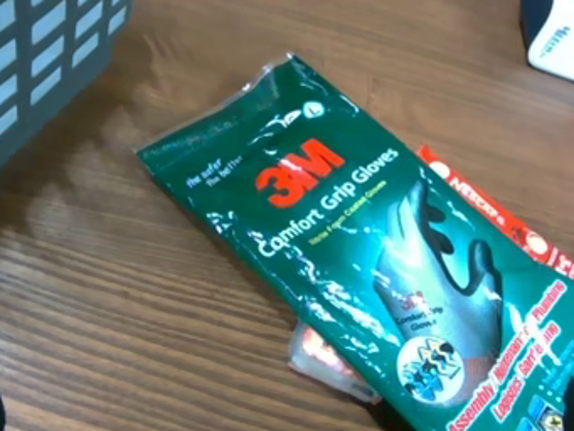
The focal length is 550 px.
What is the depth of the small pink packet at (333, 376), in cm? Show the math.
Real size ≈ 5.3 cm
Edge pixels: (291, 340), (366, 404)
Size in pixels = √((366 - 291)² + (404 - 340)²) = 99 px
Depth = focal length × real size / size in pixels = 550 × 5.3 / 99 = 29.4 cm
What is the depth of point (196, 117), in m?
0.373
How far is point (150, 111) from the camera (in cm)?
36.4
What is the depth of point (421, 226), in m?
0.313
